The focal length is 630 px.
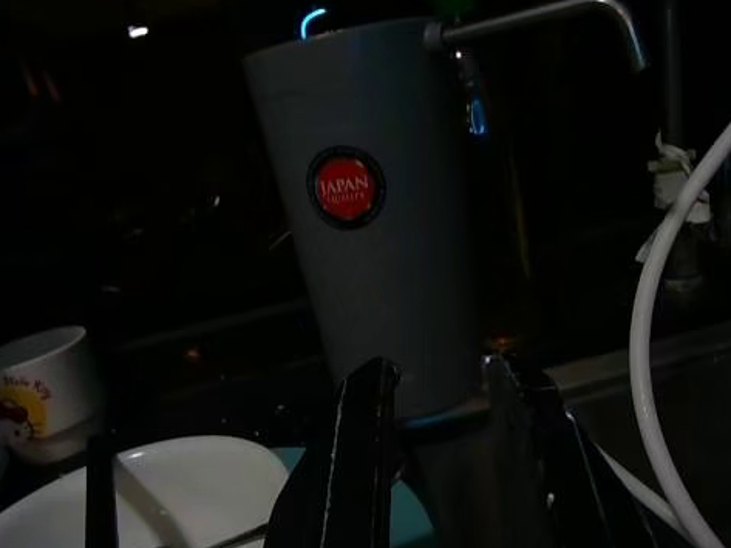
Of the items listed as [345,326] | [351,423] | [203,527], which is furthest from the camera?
[345,326]

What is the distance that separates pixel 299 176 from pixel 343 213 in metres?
0.04

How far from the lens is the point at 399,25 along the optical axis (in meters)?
0.34

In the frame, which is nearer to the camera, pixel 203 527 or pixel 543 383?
pixel 543 383

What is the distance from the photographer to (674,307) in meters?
0.49

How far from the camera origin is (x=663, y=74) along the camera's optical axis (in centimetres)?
46.0

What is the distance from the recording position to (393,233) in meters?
0.37

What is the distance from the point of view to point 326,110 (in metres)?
0.35

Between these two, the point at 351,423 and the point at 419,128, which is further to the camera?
the point at 419,128

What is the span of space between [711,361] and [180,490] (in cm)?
37.9

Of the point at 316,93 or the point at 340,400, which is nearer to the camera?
the point at 340,400

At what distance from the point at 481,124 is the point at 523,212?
72 millimetres

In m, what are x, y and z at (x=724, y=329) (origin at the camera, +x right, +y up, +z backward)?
(0.273, -0.042, -0.464)

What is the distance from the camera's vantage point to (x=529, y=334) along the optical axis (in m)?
0.48

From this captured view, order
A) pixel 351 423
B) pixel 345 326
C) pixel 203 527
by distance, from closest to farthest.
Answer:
pixel 351 423, pixel 203 527, pixel 345 326

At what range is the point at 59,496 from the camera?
31.8cm

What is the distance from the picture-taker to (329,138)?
0.35 metres

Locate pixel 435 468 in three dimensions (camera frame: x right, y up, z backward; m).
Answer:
(0.046, -0.128, -0.409)

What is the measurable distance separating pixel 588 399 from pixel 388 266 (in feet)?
0.63

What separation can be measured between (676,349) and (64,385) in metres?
0.45

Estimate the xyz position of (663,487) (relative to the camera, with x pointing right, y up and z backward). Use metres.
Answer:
(0.157, -0.112, -0.319)

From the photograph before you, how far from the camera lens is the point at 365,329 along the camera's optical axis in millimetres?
394

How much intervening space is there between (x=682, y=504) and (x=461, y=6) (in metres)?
0.34
